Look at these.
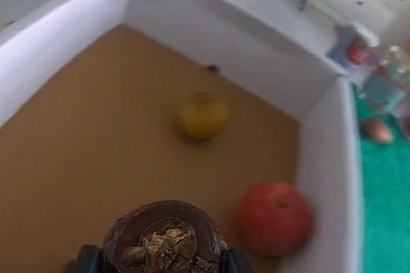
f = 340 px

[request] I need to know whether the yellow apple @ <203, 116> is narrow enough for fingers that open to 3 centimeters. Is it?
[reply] no
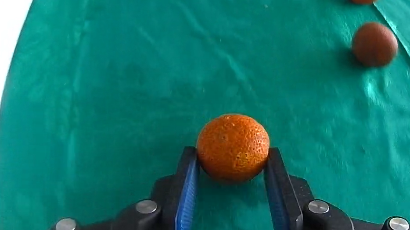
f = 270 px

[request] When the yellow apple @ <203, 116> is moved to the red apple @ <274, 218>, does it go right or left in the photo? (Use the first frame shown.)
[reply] right
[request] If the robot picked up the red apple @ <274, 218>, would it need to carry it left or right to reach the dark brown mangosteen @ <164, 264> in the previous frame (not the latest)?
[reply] left
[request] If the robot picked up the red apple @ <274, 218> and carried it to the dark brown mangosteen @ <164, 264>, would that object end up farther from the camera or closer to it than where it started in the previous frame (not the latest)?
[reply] closer
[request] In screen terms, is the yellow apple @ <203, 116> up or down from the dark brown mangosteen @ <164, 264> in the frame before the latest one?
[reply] up
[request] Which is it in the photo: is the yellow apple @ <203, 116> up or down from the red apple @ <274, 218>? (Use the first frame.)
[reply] up
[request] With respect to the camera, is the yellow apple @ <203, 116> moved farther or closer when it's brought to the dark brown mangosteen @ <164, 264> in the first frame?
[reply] closer
